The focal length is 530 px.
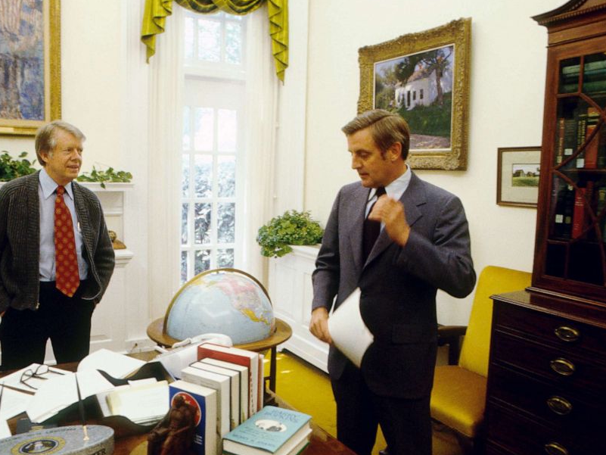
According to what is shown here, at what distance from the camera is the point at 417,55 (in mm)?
3964

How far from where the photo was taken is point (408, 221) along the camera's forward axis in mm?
1961

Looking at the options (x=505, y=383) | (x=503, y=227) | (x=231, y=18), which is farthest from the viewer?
(x=231, y=18)

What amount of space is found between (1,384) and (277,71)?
164 inches

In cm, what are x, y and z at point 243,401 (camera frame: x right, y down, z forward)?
(-17, 51, 154)

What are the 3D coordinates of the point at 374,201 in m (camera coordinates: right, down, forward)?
(0.28, -0.10, 2.10)

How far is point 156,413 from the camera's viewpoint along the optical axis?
5.47 ft

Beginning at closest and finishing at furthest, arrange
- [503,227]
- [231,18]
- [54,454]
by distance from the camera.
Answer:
[54,454], [503,227], [231,18]

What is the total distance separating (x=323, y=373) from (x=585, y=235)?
278 cm

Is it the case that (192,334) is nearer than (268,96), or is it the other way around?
(192,334)

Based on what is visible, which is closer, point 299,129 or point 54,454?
point 54,454

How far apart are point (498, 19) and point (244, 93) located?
2.80 metres

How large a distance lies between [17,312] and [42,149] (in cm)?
85

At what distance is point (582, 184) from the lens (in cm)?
246

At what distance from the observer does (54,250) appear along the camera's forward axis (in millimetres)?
2704

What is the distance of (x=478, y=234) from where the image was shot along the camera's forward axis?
11.6 feet

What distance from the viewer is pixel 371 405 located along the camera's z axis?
210cm

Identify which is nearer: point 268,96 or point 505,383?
point 505,383

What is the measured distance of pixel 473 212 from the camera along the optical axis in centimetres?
358

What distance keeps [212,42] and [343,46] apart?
1.37 m

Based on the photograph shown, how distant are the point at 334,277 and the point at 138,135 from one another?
3205 mm

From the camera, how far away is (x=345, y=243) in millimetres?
2132

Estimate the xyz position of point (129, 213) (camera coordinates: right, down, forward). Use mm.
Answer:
(-1617, -134, 4847)
